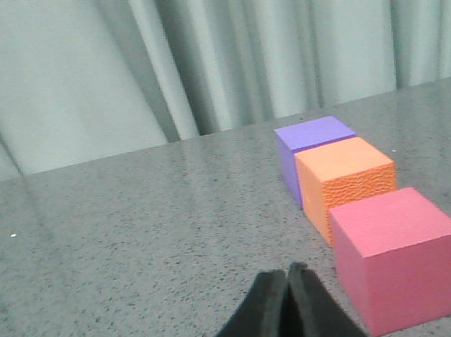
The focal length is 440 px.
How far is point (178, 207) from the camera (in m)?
0.451
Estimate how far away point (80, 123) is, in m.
0.596
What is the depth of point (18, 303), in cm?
35.1
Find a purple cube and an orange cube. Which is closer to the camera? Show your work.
Purple cube: pixel (298, 137), depth: about 40.4 cm
Orange cube: pixel (347, 171), depth: about 32.6 cm
Depths: 32.6 < 40.4
Closer: orange cube
